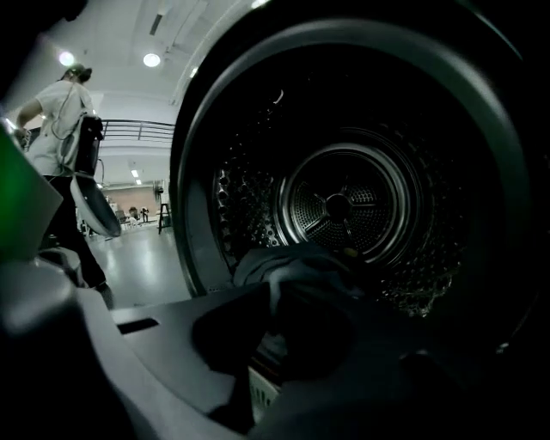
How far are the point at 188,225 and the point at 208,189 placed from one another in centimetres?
9.7

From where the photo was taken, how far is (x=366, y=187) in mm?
408

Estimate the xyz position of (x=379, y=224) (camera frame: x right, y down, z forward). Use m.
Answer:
(0.375, 0.024, 0.393)

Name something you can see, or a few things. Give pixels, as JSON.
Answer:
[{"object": "person", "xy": [64, 129]}]

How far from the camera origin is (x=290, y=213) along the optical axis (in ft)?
2.000

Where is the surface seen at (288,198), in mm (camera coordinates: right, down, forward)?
(61, -94, 599)

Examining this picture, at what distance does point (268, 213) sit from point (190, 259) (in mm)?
407

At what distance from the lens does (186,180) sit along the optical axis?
210 mm

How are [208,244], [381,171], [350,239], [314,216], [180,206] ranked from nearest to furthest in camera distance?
[180,206], [208,244], [381,171], [350,239], [314,216]

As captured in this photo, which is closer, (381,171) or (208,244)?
(208,244)

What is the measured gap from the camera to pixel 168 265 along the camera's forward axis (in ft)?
3.365

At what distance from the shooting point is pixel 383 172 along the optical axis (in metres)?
0.355

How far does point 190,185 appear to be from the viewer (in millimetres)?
221

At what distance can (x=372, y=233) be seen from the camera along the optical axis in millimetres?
410

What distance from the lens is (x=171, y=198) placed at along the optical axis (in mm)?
234

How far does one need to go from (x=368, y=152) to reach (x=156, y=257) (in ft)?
6.736

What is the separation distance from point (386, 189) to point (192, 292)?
0.647 metres

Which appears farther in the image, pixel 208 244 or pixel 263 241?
pixel 263 241
